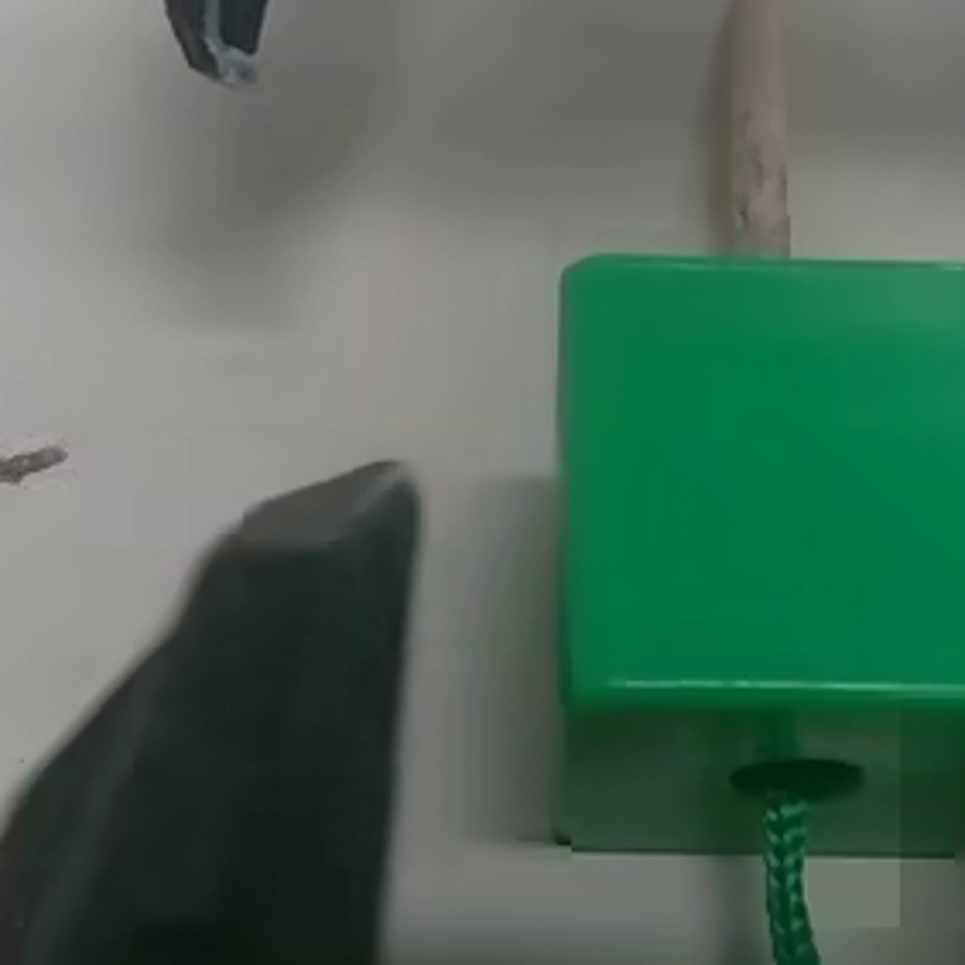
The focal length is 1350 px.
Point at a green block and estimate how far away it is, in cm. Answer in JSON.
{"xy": [819, 559], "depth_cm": 7.5}
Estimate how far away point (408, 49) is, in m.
0.13
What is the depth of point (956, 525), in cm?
7.6
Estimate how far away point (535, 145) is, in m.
0.12
